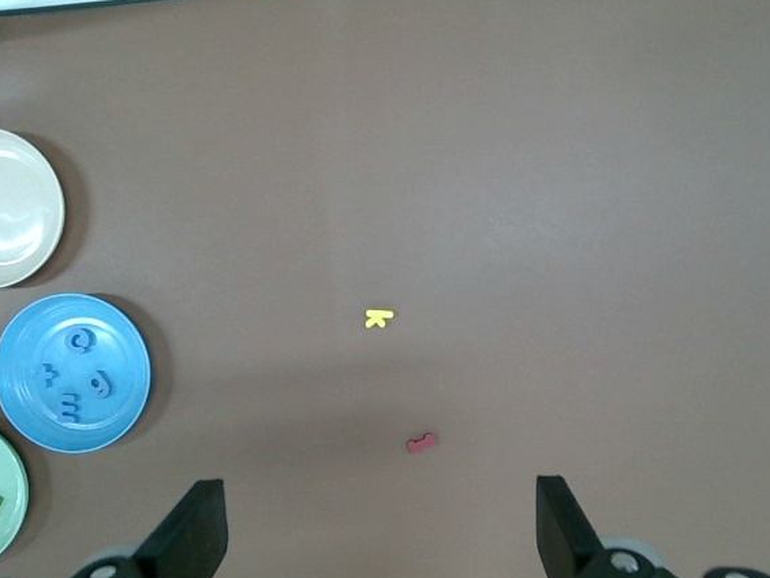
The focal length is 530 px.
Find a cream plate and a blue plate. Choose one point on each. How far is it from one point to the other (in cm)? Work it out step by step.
Cream plate: at (19, 196), depth: about 66.3 cm
Blue plate: at (71, 360), depth: about 66.7 cm
Gap across the image: about 21.8 cm
Depth gap = 66.7 - 66.3 = 0.4 cm
Distance = sqrt(gap across the image^2 + depth gap^2) = sqrt(21.8^2 + 0.4^2) = 21.8 cm
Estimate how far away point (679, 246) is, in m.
0.64
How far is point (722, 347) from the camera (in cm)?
64.4
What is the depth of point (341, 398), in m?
0.66
